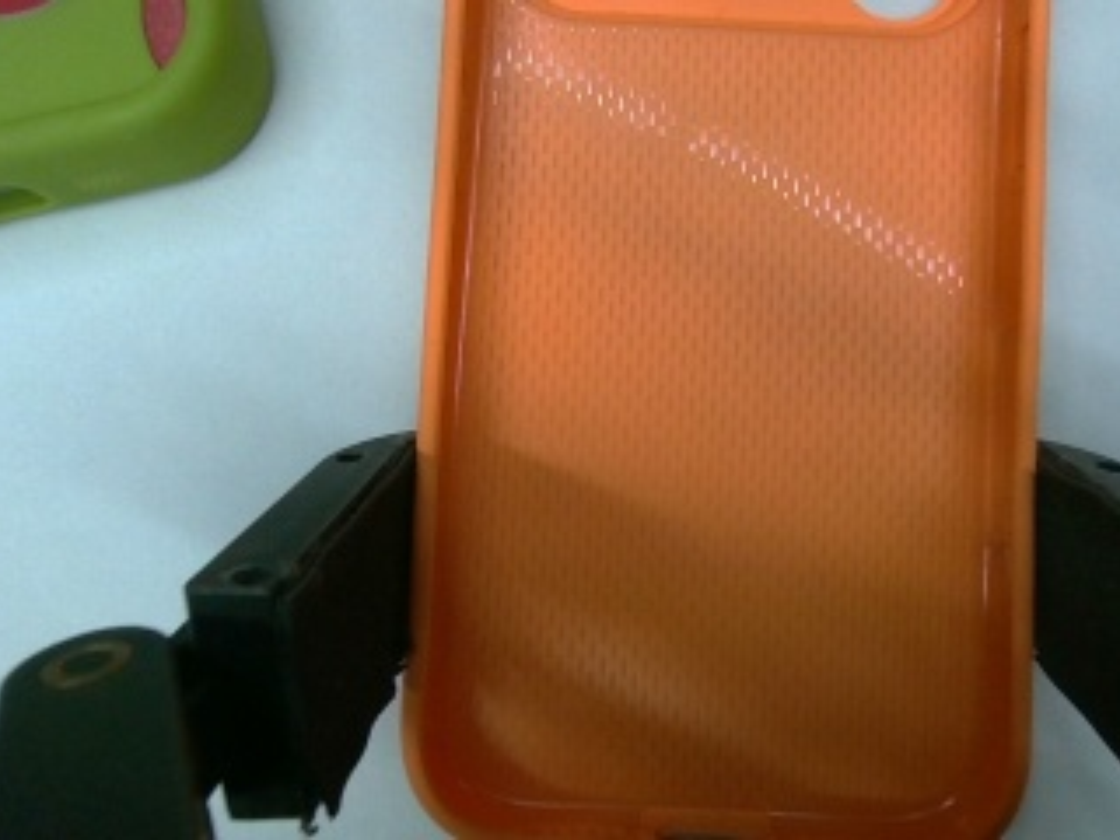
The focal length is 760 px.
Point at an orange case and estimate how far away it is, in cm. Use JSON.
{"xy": [719, 663], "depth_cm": 8.3}
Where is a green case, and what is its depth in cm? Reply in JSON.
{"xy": [82, 99], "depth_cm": 9.3}
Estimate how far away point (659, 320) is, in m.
0.086
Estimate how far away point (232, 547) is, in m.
0.063
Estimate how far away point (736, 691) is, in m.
0.083
